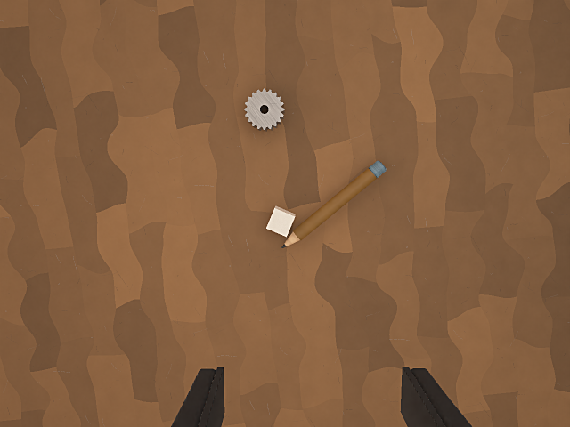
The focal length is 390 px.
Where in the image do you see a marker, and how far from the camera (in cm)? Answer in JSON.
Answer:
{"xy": [336, 203], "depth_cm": 38.1}

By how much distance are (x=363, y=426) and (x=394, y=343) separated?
0.326ft

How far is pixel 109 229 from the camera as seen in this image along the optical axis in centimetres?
40.4

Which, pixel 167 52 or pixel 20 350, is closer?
pixel 167 52

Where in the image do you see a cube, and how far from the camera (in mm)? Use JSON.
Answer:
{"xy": [280, 221], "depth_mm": 377}

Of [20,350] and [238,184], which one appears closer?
[238,184]

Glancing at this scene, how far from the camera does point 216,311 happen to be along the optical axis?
41.2 cm

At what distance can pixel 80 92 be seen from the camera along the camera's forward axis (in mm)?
389

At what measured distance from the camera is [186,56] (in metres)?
0.382

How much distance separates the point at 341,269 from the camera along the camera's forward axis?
40.3 centimetres

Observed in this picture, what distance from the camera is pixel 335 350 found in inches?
16.27

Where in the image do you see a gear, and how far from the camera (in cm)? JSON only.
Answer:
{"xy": [261, 104], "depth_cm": 36.6}

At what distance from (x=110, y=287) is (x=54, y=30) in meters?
0.263

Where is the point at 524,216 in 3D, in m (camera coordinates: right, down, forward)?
(0.240, 0.003, 0.391)

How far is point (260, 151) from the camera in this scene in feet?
1.281

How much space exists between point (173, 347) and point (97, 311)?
3.50 inches

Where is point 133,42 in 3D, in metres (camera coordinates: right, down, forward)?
(-0.149, -0.168, 0.381)

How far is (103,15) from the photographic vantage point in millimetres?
379

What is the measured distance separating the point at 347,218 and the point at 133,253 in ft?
0.740
